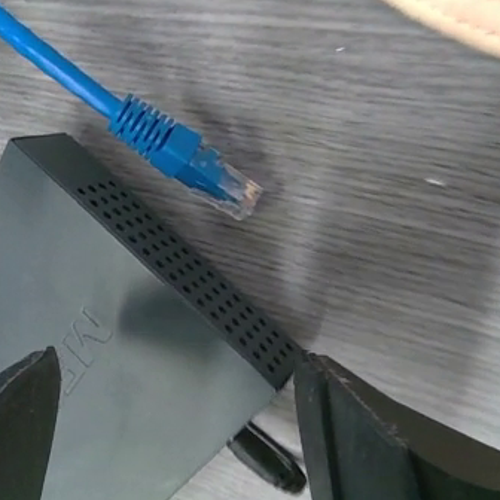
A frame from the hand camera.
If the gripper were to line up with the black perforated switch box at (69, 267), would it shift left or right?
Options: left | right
left
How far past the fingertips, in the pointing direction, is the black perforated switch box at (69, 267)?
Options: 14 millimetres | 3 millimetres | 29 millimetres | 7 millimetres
29 millimetres
